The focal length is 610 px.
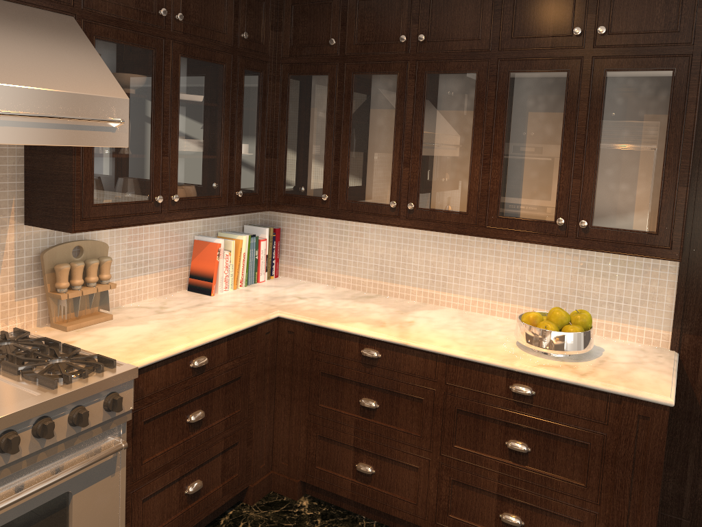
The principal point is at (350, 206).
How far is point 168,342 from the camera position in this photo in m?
2.39

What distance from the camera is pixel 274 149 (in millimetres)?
3259

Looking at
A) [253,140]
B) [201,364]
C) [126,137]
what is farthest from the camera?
[253,140]

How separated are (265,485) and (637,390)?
1784 mm

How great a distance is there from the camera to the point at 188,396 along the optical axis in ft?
8.02

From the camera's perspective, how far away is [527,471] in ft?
7.80

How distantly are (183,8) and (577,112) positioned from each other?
1735 millimetres

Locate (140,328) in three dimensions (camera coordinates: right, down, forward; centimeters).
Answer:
(-89, 51, 255)

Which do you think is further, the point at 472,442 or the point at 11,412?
the point at 472,442

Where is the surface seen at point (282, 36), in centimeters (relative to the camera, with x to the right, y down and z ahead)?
(-36, -90, 319)

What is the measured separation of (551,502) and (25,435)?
188 centimetres

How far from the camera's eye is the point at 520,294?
2952 millimetres

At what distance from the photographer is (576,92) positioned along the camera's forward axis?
2485 millimetres

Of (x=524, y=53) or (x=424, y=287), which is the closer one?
(x=524, y=53)

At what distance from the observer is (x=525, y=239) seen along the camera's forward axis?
2.63 metres

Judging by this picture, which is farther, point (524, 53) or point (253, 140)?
point (253, 140)

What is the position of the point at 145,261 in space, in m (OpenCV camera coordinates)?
(-1.01, 0.27, 2.96)

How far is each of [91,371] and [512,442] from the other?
5.25 feet

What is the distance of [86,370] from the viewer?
199 cm

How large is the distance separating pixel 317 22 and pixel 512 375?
1925 millimetres

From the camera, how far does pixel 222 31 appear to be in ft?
9.39

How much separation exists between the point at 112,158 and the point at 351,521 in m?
1.93

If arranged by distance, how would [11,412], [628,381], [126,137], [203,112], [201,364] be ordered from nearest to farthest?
[11,412] → [126,137] → [628,381] → [201,364] → [203,112]
